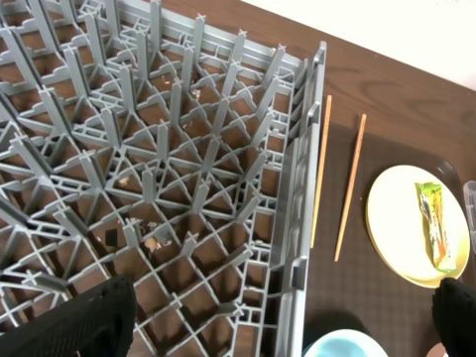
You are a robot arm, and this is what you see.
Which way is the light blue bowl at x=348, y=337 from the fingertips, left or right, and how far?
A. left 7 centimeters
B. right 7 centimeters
B
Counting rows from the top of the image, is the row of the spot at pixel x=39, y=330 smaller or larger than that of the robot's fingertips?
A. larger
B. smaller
A
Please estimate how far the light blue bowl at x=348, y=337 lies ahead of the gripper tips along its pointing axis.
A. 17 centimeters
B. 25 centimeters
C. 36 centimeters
A
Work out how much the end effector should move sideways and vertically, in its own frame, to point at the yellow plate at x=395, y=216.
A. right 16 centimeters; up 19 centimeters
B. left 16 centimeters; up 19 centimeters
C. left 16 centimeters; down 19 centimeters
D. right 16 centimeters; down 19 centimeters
D
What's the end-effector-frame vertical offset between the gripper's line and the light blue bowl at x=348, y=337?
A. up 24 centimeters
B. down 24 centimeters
B
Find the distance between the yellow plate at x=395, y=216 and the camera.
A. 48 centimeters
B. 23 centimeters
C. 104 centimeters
A
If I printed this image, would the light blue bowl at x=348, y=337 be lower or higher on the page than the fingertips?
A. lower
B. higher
A
